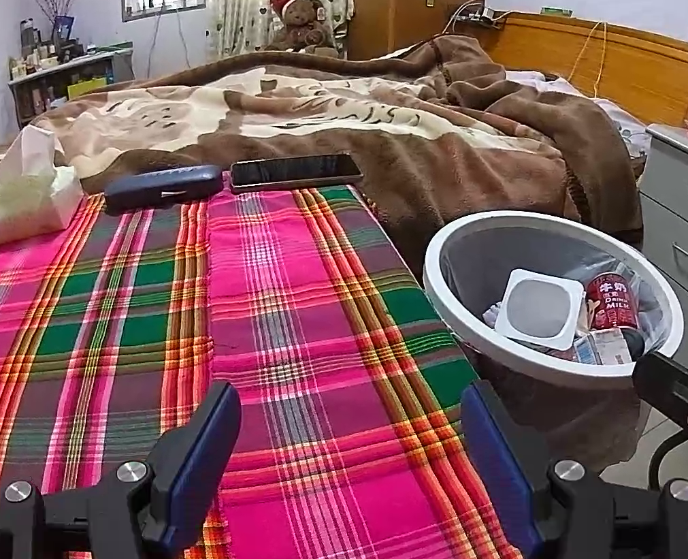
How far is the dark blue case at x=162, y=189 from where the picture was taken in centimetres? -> 43.8 centimetres
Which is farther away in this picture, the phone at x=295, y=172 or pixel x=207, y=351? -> The phone at x=295, y=172
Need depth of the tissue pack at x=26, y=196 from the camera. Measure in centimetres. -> 37.6 centimetres
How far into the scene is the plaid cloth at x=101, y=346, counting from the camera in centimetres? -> 26.0 centimetres
